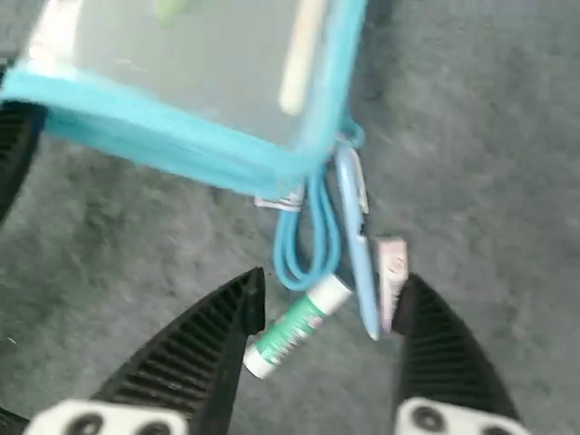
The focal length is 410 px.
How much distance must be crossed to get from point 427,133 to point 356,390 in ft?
0.584

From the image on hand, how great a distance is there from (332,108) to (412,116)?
0.099m

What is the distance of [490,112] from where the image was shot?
260 millimetres

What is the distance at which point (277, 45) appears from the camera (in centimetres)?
18.4

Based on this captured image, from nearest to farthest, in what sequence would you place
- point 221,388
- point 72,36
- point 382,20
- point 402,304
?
point 221,388
point 402,304
point 72,36
point 382,20

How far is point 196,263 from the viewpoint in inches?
10.33

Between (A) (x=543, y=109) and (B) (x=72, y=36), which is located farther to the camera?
(A) (x=543, y=109)

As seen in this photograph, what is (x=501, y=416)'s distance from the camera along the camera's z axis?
0.252 ft

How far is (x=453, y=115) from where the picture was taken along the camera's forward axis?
0.259 metres

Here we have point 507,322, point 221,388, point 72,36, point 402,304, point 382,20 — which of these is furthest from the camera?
point 507,322

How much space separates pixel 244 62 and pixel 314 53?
0.032 meters

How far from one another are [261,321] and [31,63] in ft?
0.406

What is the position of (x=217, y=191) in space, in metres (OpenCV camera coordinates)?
(-0.052, -0.017, 0.258)

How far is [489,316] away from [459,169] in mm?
103

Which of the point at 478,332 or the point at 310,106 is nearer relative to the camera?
the point at 310,106

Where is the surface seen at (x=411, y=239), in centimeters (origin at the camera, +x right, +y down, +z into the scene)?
(7.5, 1.4, 27.0)

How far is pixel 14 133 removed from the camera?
144 mm

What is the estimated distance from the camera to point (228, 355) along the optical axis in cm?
9.8

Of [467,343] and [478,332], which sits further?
[478,332]

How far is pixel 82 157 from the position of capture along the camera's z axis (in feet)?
0.819

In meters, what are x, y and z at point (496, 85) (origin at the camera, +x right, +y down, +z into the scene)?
(0.124, -0.083, 0.257)

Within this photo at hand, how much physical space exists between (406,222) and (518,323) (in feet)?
0.350

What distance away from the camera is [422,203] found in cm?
26.6
